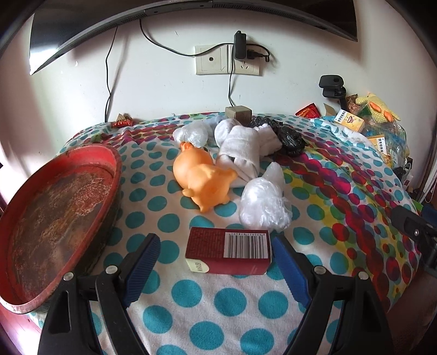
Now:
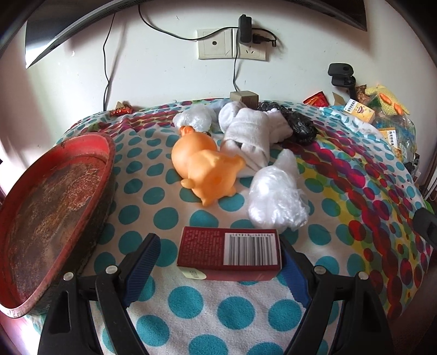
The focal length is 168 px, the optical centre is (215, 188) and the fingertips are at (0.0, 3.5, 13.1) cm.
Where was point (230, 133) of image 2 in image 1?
[224, 148]
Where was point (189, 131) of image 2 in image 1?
[189, 147]
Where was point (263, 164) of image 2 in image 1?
[254, 175]
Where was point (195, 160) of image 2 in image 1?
[194, 173]
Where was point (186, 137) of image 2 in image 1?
[186, 152]
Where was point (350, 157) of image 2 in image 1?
[337, 166]
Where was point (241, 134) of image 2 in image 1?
[234, 149]
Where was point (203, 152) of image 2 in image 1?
[201, 166]
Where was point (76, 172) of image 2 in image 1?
[81, 181]
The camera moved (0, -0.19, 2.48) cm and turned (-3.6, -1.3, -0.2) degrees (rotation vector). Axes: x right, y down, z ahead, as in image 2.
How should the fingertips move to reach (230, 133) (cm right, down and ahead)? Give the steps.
In image 1: (224, 148)
Lens distortion: small
With the camera's turn undone = (224, 148) rotated by (3.6, 1.3, 0.2) degrees = (228, 137)
Parallax in y = 137 - 133 = 4 px, too small to triangulate
Depth by eye: about 16.4 cm
Right of the camera: about 1.5 cm
Down from the camera: about -5.6 cm
From the fingertips = (right, down, depth) - fingertips = (1.5, -5.6, 16.4) - (0.0, 3.5, 13.1) = (1.5, -9.1, 3.3) cm
Between the fingers? no
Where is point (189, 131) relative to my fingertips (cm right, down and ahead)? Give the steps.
In image 1: (189, 147)
Lens distortion: small
With the camera's turn undone = (189, 147) rotated by (3.6, 1.3, 0.2) degrees = (193, 136)
Parallax in y = 136 - 131 = 5 px, too small to triangulate
Depth by eye: about 15.9 cm
Right of the camera: about -2.5 cm
Down from the camera: about -5.6 cm
From the fingertips = (right, down, depth) - fingertips = (-2.5, -5.6, 15.9) - (0.0, 3.5, 13.1) = (-2.5, -9.1, 2.8) cm
Between the fingers? no
